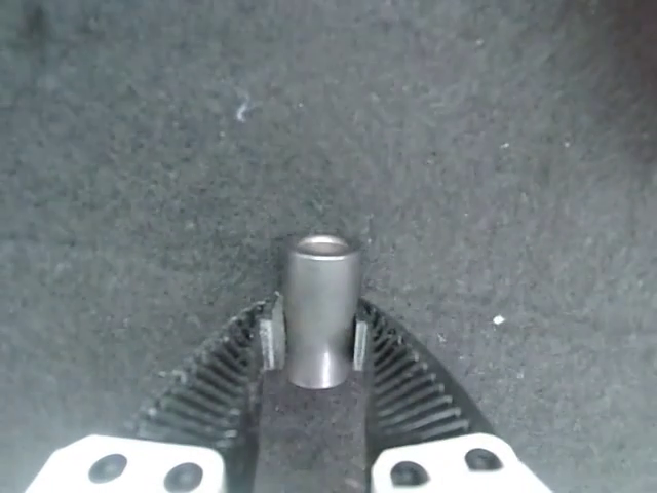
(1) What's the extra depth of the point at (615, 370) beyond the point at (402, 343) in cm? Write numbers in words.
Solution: four centimetres
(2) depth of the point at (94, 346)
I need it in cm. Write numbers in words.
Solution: sixteen centimetres
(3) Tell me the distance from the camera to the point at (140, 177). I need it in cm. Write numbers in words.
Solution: thirteen centimetres
